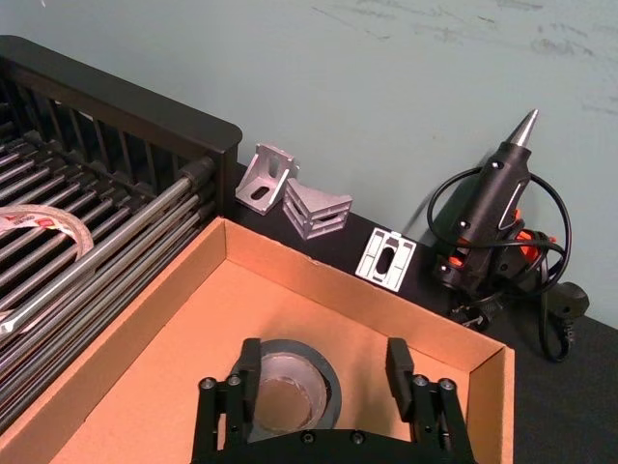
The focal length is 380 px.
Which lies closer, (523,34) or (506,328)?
(523,34)

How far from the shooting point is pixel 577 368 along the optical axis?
10.39 inches

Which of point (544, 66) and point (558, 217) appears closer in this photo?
point (544, 66)

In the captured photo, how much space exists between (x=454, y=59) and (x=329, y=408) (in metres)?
0.22

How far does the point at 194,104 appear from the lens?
362mm

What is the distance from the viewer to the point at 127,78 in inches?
14.99

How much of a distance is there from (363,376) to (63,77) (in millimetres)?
280

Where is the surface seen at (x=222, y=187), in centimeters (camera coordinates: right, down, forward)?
(-5.7, -3.3, 24.5)

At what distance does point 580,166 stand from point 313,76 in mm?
196

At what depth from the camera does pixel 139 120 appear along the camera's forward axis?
240 mm

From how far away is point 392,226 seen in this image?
342 millimetres

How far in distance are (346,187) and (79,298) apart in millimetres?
227

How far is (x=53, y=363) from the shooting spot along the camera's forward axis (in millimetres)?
174

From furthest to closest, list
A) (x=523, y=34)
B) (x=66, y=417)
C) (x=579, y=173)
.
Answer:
(x=579, y=173)
(x=523, y=34)
(x=66, y=417)

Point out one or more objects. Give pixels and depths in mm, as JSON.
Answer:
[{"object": "small flat plate", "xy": [386, 258], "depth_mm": 291}, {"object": "roll", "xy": [291, 387], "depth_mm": 222}, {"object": "black glue gun", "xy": [493, 213], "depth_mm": 241}]

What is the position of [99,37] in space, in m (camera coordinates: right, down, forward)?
(-0.205, -0.194, 0.364)

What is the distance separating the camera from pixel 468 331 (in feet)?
0.73

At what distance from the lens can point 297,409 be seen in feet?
0.70
